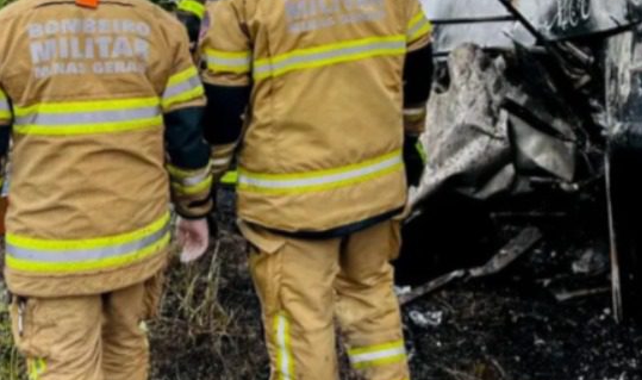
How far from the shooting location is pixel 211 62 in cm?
237

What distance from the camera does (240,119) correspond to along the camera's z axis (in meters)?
2.46

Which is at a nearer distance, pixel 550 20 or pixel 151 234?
pixel 151 234

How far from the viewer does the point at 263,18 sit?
90.7 inches

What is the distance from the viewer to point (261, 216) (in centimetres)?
243

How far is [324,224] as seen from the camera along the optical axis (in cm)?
239

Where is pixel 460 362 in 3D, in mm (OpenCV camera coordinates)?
(508, 628, 3248)

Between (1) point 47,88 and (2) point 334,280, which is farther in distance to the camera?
(2) point 334,280

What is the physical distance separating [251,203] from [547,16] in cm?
150

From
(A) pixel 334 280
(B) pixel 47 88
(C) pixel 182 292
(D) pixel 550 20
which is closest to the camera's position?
(B) pixel 47 88

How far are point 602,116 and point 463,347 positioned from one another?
101 cm

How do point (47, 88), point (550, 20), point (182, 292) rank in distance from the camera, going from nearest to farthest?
point (47, 88) → point (550, 20) → point (182, 292)

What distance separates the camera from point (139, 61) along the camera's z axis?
7.35 feet

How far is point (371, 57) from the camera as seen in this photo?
240 cm

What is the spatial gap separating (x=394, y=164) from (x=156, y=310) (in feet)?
2.70

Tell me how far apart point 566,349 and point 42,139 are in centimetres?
203

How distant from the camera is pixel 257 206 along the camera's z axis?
2440 mm

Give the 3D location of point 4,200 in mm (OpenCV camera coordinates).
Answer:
(-1501, 49, 4121)

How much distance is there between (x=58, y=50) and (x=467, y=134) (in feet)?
6.29

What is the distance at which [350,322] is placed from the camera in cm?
265

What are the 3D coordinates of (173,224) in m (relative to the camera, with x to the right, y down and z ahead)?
(-0.80, 0.18, 4.71)

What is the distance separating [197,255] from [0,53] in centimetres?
83

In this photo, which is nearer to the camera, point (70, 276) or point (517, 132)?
point (70, 276)
